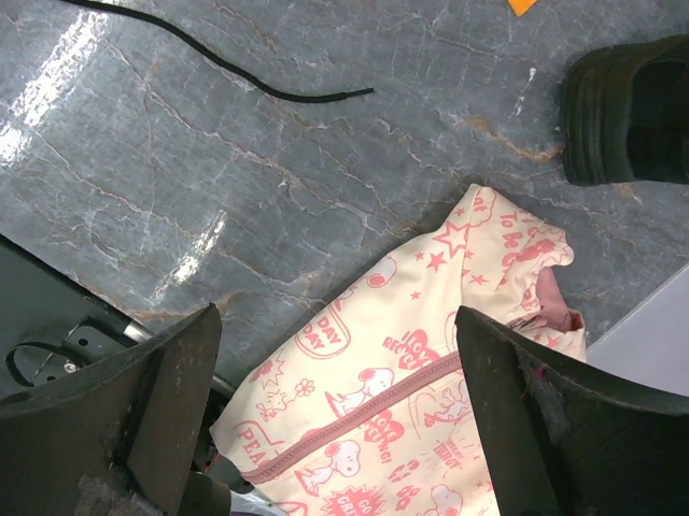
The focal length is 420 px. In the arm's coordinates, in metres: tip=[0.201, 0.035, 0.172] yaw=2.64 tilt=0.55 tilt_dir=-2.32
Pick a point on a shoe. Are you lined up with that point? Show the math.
Shoe: pixel (626, 91)
Going straight down, the gripper lands at: (304, 215)
Error right in the image ≈ 0.190 m
Error up in the image ≈ 0.082 m
Image right, in the arm's axes = (cos(yaw), sin(yaw)) = (cos(2.64), sin(2.64)) = (-0.877, 0.481)
Image up, in the arm's axes = (-sin(yaw), cos(yaw)) = (-0.481, -0.877)
Move = error right × image right + error up × image up = 0.190 × (-0.877, 0.481) + 0.082 × (-0.481, -0.877) = (-0.206, 0.019) m
New position = tip + move = (0.201, 0.035) + (-0.206, 0.019) = (-0.005, 0.054) m
Distance to move = √((-0.206)² + 0.019²) = 0.207 m
Lined up (within 0.02 m)? 0.207 ≥ 0.02, so no
